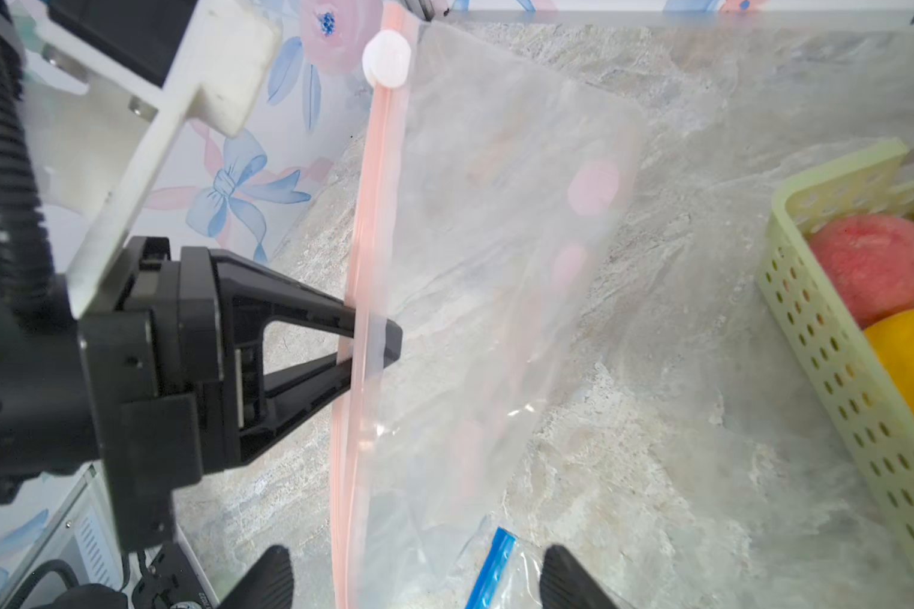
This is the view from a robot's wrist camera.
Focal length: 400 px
How far are you from the blue zipper located at <487, 584>? Measure from the fingertips. Measure in m. Number only.
0.248
